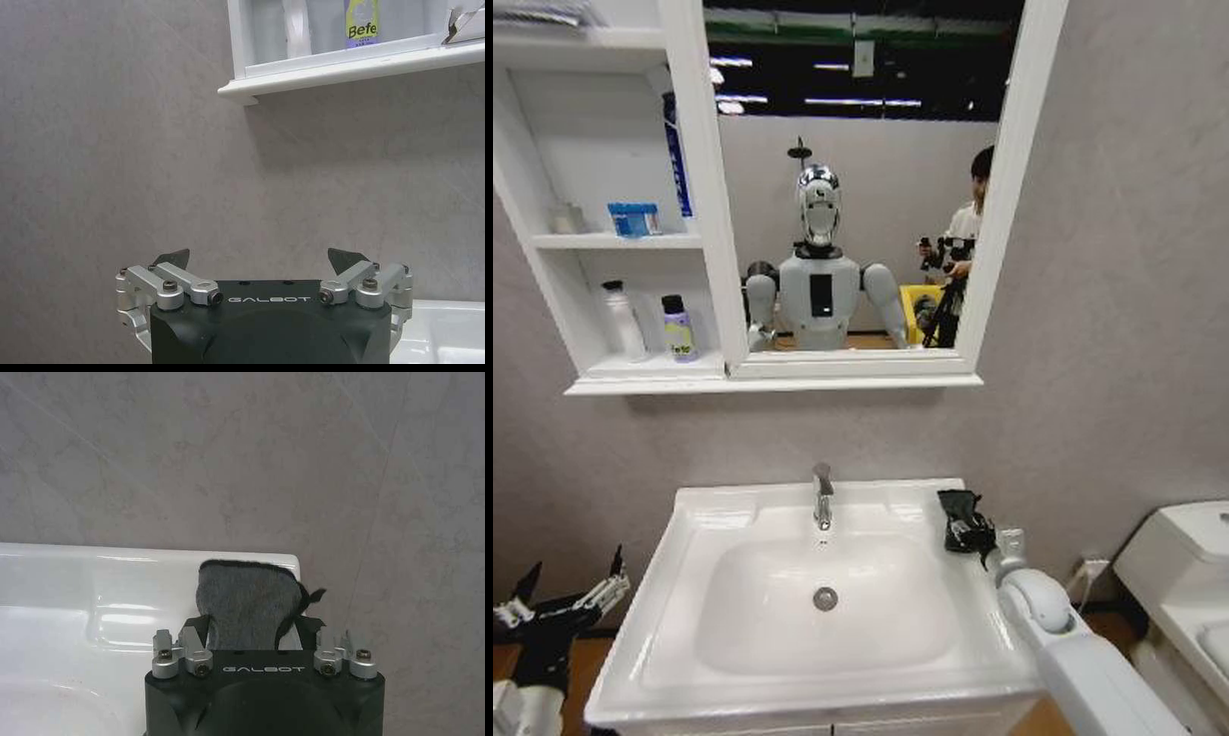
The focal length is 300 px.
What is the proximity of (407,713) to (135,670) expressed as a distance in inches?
17.50

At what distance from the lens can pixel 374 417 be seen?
269mm

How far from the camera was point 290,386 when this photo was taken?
0.257 meters

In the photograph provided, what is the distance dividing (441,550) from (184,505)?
0.294m

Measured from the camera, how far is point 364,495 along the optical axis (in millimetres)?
305

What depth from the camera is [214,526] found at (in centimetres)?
31.8

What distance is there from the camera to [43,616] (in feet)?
1.039

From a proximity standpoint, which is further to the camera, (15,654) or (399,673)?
(399,673)

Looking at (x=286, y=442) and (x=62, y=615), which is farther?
(x=62, y=615)

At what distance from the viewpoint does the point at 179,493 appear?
0.300 metres

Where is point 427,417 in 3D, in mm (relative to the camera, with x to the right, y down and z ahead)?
(176, -128, 269)

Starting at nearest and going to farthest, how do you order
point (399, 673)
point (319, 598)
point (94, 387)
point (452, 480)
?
point (94, 387)
point (452, 480)
point (319, 598)
point (399, 673)

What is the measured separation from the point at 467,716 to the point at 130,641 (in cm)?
53.9

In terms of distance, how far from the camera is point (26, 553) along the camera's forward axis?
0.305m

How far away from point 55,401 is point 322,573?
12.54 inches

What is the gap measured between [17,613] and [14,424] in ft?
0.631

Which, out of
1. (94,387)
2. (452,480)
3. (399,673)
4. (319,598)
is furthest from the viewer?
(399,673)

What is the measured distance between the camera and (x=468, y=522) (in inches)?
12.50

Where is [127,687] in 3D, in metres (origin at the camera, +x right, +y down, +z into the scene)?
(-0.094, 0.113, 0.252)

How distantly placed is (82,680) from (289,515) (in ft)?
0.823

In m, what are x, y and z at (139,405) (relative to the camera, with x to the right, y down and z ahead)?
(-0.087, -0.134, 0.261)

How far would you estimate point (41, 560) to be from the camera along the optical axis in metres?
0.306
